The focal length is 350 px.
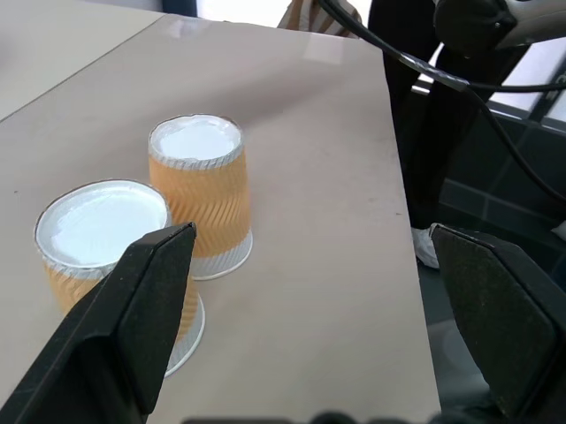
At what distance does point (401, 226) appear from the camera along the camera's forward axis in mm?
275

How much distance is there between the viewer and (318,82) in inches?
18.36

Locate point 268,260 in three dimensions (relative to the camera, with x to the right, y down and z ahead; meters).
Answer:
(-0.010, 0.031, 0.241)

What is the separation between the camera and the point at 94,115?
35.9cm

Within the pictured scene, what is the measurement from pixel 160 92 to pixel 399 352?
37.0 centimetres

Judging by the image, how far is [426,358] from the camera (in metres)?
0.196

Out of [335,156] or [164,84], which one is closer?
[335,156]

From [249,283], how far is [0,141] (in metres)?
0.273

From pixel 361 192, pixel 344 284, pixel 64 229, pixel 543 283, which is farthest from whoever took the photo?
pixel 361 192

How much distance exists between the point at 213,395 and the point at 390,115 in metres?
0.358

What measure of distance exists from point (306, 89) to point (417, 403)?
374 mm

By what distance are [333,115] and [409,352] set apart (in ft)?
0.919

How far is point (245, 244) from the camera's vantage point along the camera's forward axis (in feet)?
0.775

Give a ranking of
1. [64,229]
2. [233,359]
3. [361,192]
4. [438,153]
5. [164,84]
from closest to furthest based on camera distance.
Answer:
[64,229], [233,359], [361,192], [164,84], [438,153]

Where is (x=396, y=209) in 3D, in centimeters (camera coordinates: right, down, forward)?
(9.3, -0.4, 29.0)

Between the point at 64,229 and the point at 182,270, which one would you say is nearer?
the point at 182,270

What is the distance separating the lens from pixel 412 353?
0.198 m

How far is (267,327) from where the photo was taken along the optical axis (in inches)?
8.02

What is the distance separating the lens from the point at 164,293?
77 mm

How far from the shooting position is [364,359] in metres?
0.193

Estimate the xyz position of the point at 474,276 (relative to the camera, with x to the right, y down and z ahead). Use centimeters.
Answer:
(4.5, 1.5, 8.2)

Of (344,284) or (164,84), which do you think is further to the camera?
(164,84)

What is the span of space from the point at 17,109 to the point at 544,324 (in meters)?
0.452
